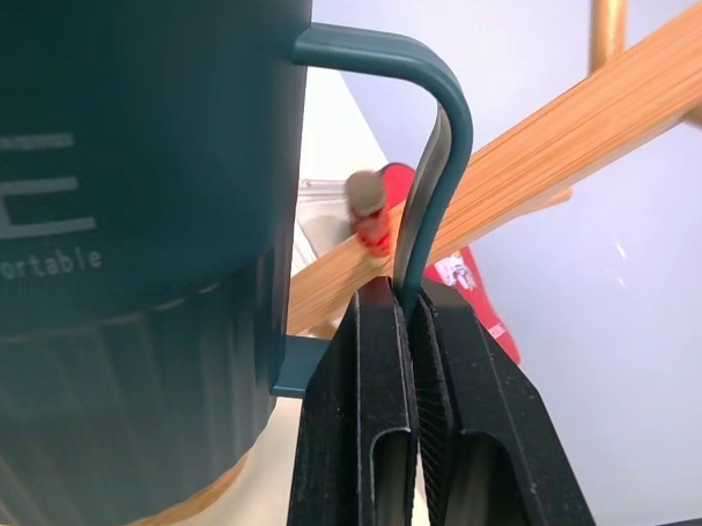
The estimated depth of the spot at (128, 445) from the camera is eighty-three millimetres.
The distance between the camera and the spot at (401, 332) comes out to seventy-four millimetres.
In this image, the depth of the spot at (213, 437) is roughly ninety-five millimetres.
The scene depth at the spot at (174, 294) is sixty-eight millimetres.
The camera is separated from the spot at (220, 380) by eighty-five millimetres.
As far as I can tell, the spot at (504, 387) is sixty-five millimetres from the camera.
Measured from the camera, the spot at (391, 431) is fifty-eight millimetres away.
